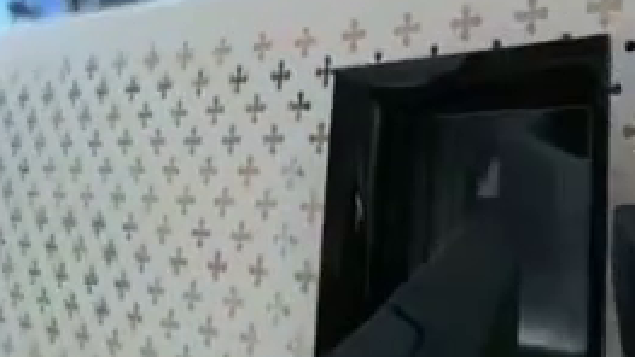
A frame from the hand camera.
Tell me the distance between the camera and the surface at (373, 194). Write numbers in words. Fifteen centimetres
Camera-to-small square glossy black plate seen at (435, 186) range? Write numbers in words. Fifteen centimetres
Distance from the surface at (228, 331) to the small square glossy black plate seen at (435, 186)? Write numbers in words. Eight centimetres
